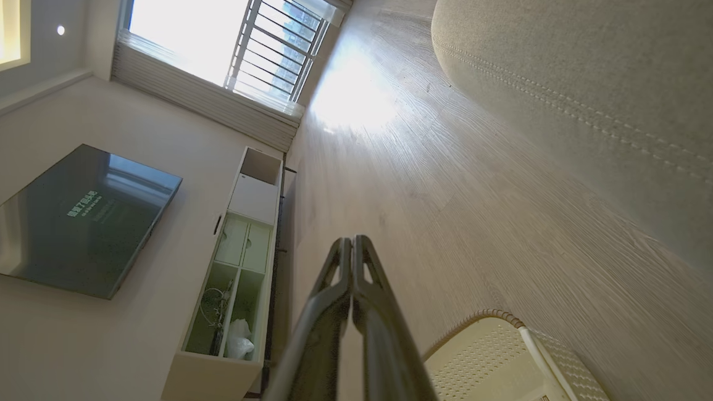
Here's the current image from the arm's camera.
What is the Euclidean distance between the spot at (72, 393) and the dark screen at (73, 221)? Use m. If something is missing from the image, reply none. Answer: 0.92 meters
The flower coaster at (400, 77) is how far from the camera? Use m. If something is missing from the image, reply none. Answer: none
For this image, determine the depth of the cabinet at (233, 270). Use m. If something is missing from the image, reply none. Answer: 1.62 meters
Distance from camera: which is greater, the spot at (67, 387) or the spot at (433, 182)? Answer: The spot at (67, 387)
